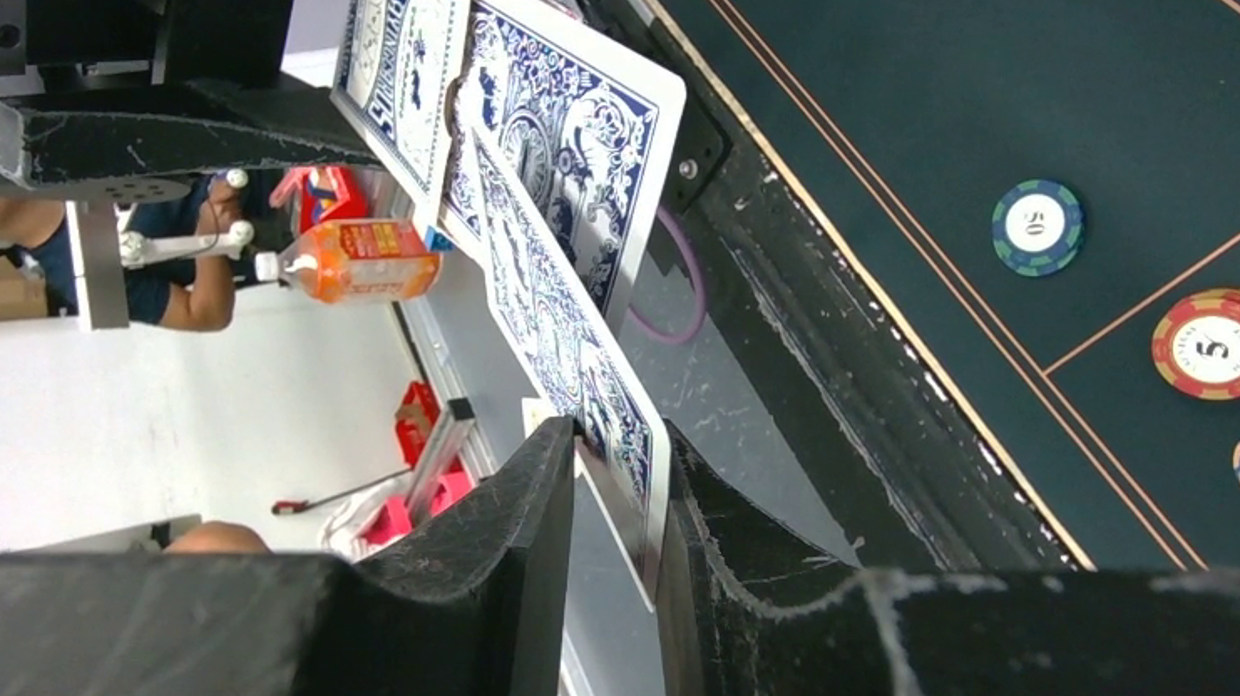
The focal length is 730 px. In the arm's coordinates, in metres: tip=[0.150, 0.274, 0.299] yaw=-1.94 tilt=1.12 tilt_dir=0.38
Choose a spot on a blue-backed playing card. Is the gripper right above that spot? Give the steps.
Blue-backed playing card: at (553, 325)
Where the gripper would land: (1136, 366)
Gap right in the image ≈ -0.005 m
Gap up in the image ≈ 0.029 m
Image right, in the arm's axes = (cos(yaw), sin(yaw)) = (cos(-1.94), sin(-1.94)) = (-0.361, -0.933)
Image up, in the arm's axes = (-sin(yaw), cos(yaw)) = (0.933, -0.361)
Move = gap right × image right + gap up × image up = -0.005 × (-0.361, -0.933) + 0.029 × (0.933, -0.361) = (0.029, -0.006) m
New position = tip + move = (0.150, 0.274) + (0.029, -0.006) = (0.179, 0.268) m
Distance to move = √(0.029² + (-0.006)²) = 0.030 m
Lined up (within 0.02 m)? 0.030 ≥ 0.02, so no
